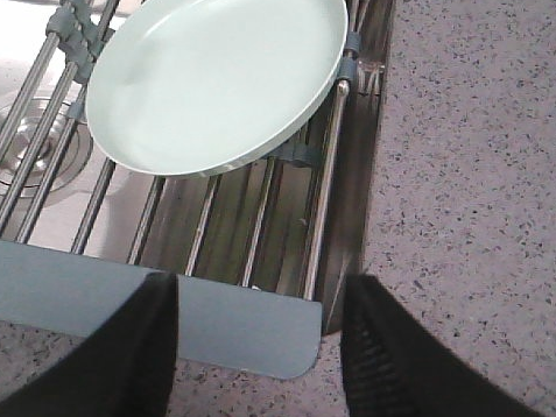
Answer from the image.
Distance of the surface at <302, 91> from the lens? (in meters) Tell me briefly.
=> Looks like 0.344 meters.
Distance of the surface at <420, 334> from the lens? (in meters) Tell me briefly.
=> Looks like 0.095 meters.
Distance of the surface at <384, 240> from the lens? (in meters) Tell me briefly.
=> Looks like 0.285 meters.
